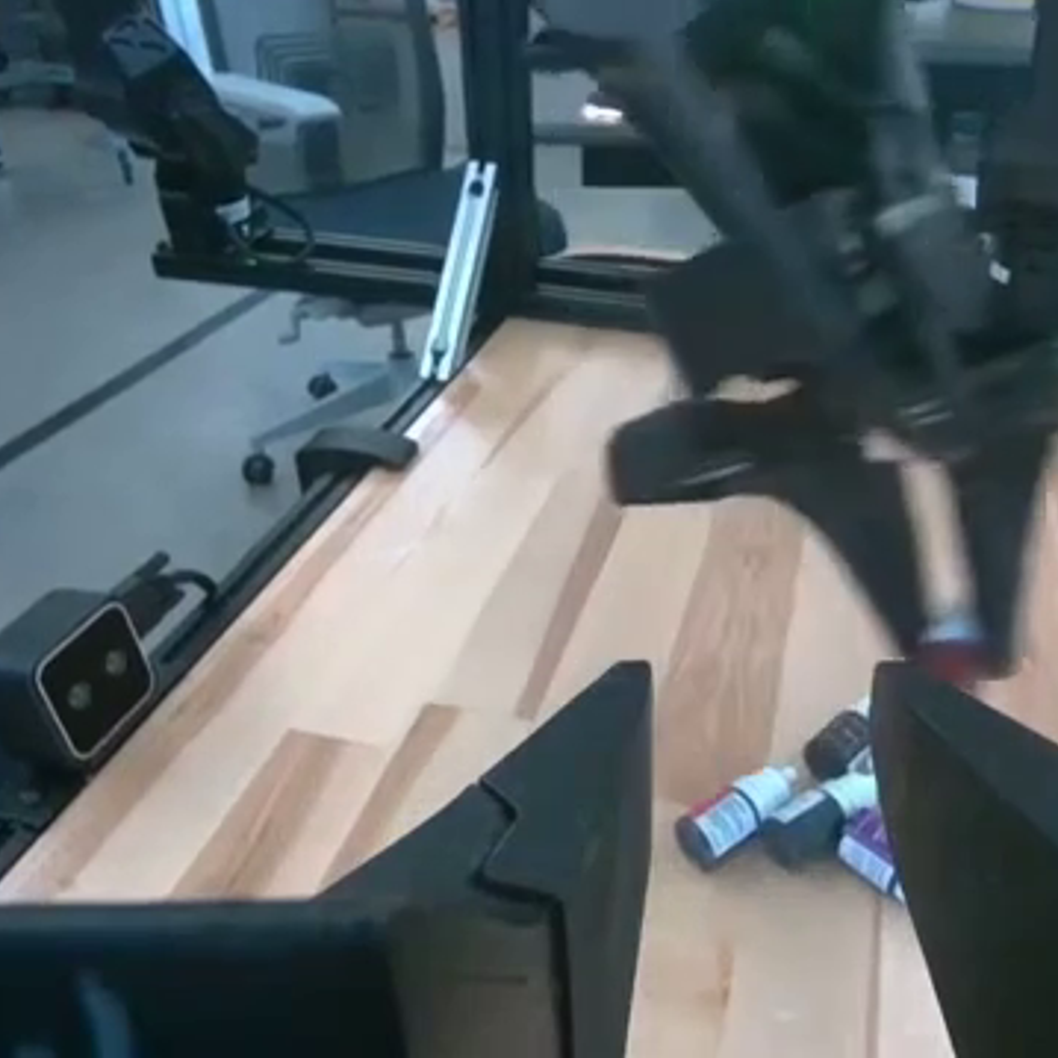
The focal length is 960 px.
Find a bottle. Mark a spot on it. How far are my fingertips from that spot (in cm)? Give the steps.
Where the fingertips would meet: at (764, 695), depth ≈ 10.9 cm
Bottle: at (723, 820), depth ≈ 31.0 cm
Forward = object depth − fingertip depth = 31.0 − 10.9 = 20.1 cm
Right of the fingertips ≈ 0.6 cm
Down from the fingertips ≈ 7.5 cm
Distance = √(forward² + right² + down²) = √(20.1² + 0.6² + 7.5²) = 21.5 cm
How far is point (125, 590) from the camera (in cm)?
35.2
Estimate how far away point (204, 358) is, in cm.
247.7
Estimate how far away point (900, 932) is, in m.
0.300
